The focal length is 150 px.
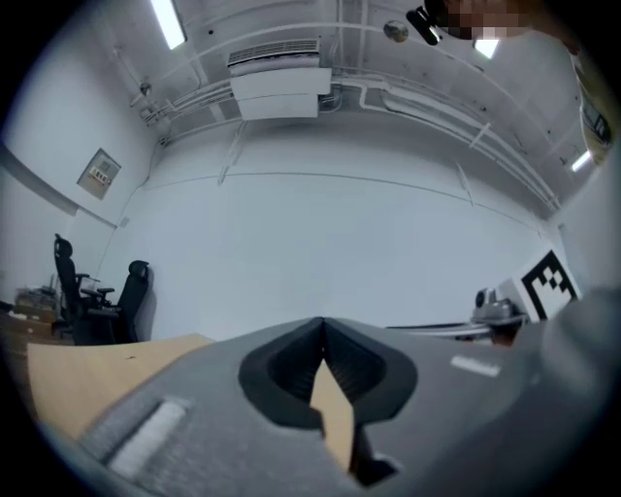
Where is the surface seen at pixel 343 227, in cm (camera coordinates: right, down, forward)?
(19.7, -14.4, 104.9)

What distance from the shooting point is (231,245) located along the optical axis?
1.022 metres

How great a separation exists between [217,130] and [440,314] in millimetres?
3227

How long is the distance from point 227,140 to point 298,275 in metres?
1.915

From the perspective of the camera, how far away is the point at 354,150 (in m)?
1.336

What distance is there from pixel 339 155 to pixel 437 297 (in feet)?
4.925

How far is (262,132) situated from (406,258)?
208.8 cm

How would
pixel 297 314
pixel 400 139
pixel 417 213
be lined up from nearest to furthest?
pixel 297 314 → pixel 417 213 → pixel 400 139

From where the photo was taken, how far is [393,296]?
88.2 cm

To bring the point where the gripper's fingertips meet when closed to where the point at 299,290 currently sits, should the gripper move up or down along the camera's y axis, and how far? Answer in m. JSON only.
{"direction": "down", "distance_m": 0.225}

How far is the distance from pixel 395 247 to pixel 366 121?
5.771 feet

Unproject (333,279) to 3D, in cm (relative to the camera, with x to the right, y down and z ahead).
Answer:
(11.3, 20.6, 93.4)

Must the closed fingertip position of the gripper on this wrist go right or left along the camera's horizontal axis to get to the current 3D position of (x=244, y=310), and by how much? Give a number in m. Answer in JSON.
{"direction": "left", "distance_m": 0.486}

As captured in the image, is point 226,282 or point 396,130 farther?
point 396,130

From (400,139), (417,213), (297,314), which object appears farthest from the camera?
(400,139)

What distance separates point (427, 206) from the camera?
1109 millimetres

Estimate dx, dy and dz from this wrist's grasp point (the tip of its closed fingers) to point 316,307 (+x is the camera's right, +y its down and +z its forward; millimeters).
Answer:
(-3, 322, 770)

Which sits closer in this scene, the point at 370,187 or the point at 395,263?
the point at 395,263

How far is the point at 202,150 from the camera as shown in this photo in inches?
55.99

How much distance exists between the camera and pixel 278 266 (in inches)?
38.08

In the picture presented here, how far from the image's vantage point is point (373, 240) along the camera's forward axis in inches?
39.88

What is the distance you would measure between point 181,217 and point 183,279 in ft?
2.025

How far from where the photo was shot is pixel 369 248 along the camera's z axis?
0.996 m

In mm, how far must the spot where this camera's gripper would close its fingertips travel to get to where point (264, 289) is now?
910

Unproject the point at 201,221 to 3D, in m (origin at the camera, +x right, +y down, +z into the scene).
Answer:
(-1.011, -0.227, 1.093)

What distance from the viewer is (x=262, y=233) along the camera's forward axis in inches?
41.18
